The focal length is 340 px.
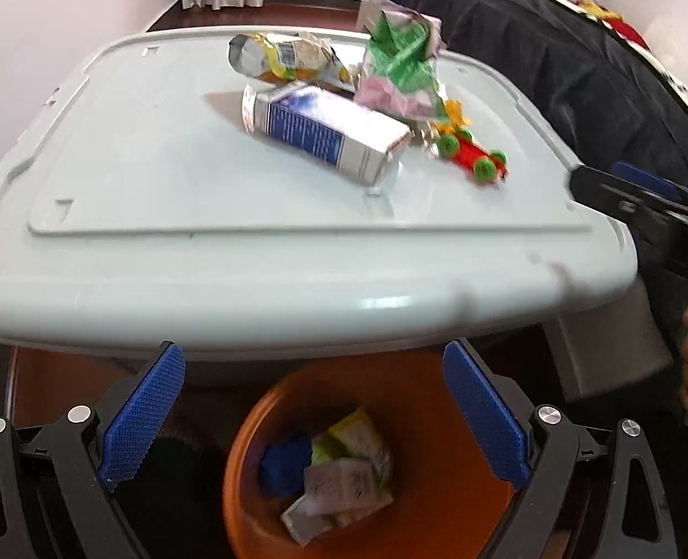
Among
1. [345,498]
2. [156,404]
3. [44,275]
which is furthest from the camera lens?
[345,498]

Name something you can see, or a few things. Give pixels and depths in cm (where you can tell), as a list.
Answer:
- crumpled yellow snack bag (286,56): 23.0 cm
- green-and-pink wrapper (401,62): 27.5 cm
- orange bucket (423,546)
- pale grey bin lid (149,183): 19.8 cm
- blue-and-white carton (325,131): 22.2 cm

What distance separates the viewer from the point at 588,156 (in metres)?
0.374

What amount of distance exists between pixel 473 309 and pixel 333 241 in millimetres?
97

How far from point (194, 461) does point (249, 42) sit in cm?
42.2

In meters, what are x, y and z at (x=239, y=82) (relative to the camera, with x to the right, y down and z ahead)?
(-0.104, -0.200, 0.290)

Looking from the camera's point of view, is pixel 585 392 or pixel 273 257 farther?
pixel 585 392

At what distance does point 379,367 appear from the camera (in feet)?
0.985

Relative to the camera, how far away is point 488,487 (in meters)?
0.249

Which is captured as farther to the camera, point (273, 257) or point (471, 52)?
point (471, 52)

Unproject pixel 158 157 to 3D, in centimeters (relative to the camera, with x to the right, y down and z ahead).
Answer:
(-13.8, -9.0, 21.2)

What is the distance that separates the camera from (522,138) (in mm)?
351

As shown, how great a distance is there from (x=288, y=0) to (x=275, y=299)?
87.02 inches

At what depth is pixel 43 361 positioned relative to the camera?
41.0 cm

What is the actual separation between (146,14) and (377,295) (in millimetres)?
1547

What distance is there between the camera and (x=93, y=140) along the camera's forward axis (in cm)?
21.0

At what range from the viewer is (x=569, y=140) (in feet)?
1.245

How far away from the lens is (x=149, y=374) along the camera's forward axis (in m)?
0.082
